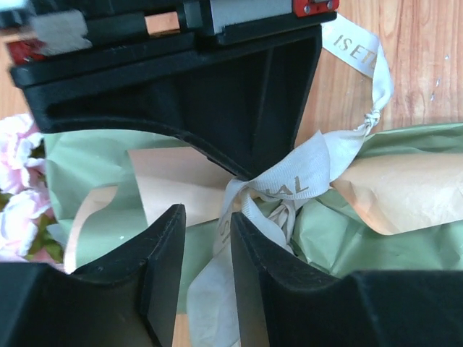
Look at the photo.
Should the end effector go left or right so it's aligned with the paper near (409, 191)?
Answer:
Right.
